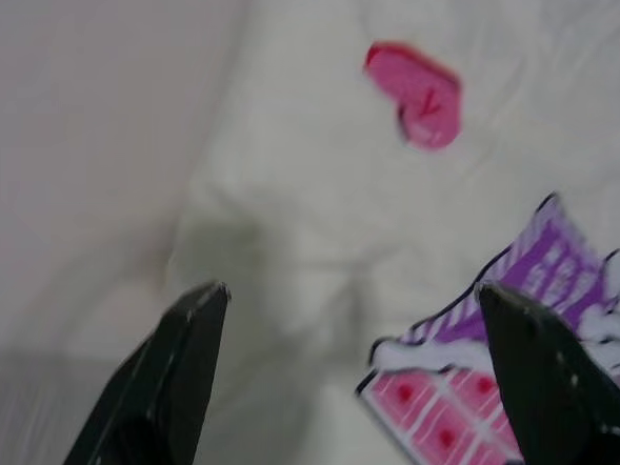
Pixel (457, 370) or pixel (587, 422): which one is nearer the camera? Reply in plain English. It's pixel (587, 422).
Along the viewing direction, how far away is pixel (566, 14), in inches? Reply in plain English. I'd estimate 11.3 inches.
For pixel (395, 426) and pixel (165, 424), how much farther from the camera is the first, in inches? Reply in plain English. Estimated 5.4 inches.
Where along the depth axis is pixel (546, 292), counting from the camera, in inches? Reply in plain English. Around 9.7 inches.
